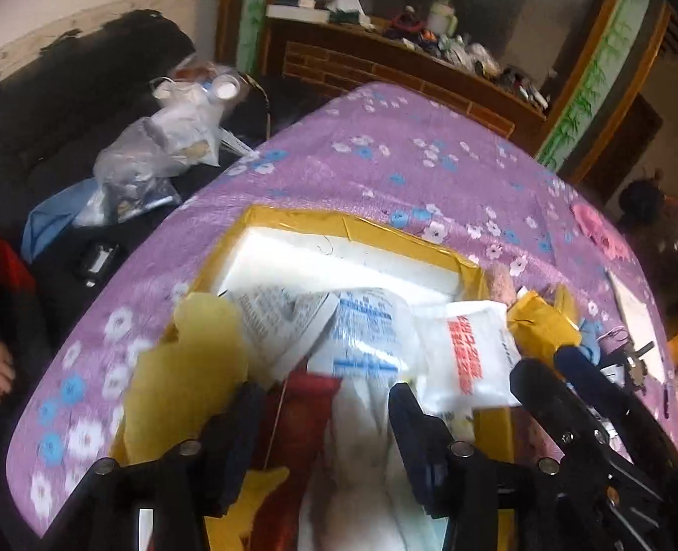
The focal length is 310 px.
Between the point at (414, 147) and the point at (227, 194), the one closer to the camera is the point at (227, 194).
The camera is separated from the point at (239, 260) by 8.4 inches.
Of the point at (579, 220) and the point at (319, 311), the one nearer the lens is the point at (319, 311).
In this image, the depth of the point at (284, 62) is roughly 43.1 inches.
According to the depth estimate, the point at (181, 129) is 29.3 inches from the camera.
